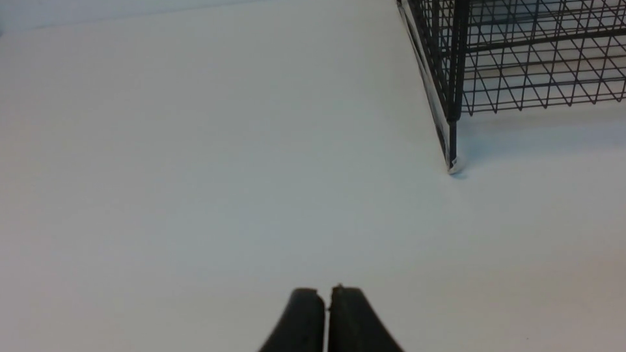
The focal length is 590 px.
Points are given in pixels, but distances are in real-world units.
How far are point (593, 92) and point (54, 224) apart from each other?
36.0 cm

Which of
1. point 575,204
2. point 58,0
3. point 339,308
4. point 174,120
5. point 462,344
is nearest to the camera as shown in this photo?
point 339,308

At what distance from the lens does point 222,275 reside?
31.5cm

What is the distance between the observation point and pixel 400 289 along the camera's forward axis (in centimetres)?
29.6

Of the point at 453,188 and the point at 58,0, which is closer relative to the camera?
the point at 453,188

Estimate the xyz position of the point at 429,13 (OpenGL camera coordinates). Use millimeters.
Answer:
(76, 106, -386)

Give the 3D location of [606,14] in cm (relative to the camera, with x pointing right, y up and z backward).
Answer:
(23.0, 12.7, -46.5)

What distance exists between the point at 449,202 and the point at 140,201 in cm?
18.8

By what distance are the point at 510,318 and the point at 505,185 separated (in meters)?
0.093

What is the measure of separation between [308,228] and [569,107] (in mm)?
199

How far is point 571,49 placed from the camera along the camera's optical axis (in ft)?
1.425

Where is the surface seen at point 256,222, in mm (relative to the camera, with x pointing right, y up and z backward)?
(-33, -27, -342)

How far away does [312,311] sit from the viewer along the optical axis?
0.335 ft

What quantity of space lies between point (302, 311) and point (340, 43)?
16.02 inches

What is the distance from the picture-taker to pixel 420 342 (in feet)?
0.895

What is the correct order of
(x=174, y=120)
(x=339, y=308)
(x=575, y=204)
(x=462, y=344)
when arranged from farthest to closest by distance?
(x=174, y=120) > (x=575, y=204) > (x=462, y=344) > (x=339, y=308)

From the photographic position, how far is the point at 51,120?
443 millimetres

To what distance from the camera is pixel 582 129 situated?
375 mm

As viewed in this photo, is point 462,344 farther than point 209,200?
No

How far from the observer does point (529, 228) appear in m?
0.318

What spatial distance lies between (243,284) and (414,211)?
0.105m

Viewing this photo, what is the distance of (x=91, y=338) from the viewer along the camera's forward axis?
29.3 cm

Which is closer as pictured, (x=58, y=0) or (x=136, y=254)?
(x=136, y=254)
